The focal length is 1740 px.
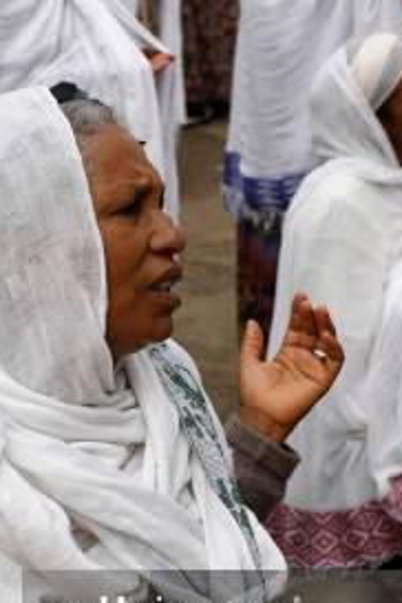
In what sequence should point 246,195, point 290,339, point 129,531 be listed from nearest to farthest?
point 129,531 → point 290,339 → point 246,195

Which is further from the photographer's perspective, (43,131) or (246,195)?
(246,195)

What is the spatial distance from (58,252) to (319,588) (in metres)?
2.37

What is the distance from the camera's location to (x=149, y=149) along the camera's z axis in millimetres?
4048

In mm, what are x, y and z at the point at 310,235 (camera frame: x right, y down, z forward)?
(255, -154, 4115)

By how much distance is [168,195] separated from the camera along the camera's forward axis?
5.08 metres

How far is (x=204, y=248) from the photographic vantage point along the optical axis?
741 centimetres

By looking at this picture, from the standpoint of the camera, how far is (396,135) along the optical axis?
4.24 m

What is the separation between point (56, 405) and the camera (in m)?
1.80

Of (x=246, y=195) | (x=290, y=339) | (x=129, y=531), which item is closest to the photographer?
(x=129, y=531)

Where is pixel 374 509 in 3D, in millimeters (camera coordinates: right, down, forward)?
(410, 490, 4116)

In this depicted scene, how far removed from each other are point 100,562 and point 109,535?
0.09ft

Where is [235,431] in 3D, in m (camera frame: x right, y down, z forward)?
(0.04, 0.16, 2.19)

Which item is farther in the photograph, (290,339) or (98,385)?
(290,339)

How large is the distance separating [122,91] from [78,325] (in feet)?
8.15

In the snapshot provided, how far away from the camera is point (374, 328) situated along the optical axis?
4.03 metres

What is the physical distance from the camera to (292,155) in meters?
5.59

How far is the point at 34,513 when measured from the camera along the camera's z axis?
1.69m

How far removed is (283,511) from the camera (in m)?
4.19

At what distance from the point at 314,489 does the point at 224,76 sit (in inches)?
215

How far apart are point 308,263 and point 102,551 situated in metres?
2.38

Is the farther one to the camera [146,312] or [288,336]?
[288,336]

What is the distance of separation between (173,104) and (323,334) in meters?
3.39
